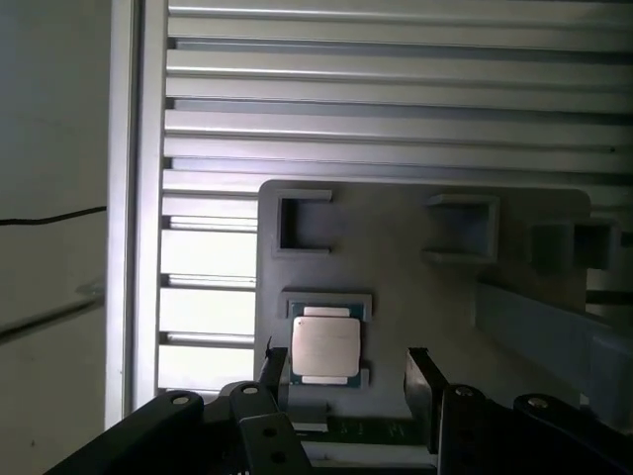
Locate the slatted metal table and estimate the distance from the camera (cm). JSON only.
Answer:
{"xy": [377, 100], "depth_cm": 25.9}

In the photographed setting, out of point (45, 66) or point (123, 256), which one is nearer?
point (123, 256)

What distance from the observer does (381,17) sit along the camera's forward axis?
25.7cm

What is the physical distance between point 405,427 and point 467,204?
147mm

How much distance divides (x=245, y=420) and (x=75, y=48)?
1.29 meters

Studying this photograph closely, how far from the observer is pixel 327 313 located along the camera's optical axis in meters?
0.24

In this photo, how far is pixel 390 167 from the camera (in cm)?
26.0

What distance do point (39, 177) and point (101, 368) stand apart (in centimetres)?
56.0

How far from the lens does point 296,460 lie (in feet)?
0.26

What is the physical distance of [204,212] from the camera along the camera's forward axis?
0.26 m

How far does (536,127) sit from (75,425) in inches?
52.50

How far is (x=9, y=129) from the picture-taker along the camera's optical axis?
107.0 cm

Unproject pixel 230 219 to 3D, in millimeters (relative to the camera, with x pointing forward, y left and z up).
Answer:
(263, 58, 16)

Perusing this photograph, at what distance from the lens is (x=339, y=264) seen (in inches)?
10.06

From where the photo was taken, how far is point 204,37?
10.18 inches

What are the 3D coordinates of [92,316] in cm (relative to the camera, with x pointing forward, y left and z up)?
(108.2, 62.8, -20.6)
